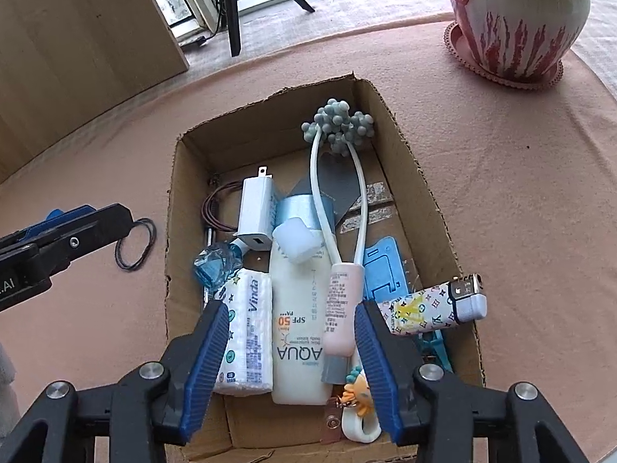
Operator: Which side border of the image, right or left, has more space between it and the cardboard box at x=436, y=216?
Robot: left
Operator: If this photo were rotated 90 degrees counterclockwise, would the cardboard box at x=436, y=216 end up nearer the top or bottom?
Robot: top
Operator: If a loop walks image rows from top to bottom, which of the pale translucent cap at x=297, y=240 or the white sunscreen bottle at x=297, y=333 does it hit first?
Robot: the pale translucent cap
